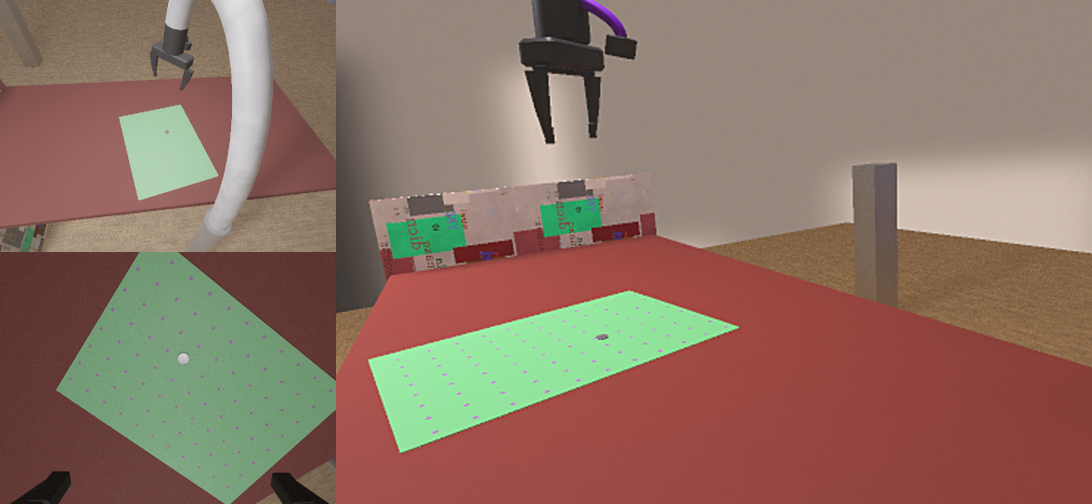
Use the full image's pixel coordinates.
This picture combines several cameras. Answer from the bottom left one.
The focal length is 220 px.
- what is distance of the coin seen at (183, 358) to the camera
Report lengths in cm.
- approx. 36.8 centimetres
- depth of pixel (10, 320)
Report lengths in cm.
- approx. 37.5 centimetres
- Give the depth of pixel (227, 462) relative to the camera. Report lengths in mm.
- approx. 423 millimetres
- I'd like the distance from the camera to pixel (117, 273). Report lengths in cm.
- approx. 34.0 centimetres
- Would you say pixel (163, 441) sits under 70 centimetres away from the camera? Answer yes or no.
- yes
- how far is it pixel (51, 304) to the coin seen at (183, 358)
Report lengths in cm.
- approx. 23.8 centimetres
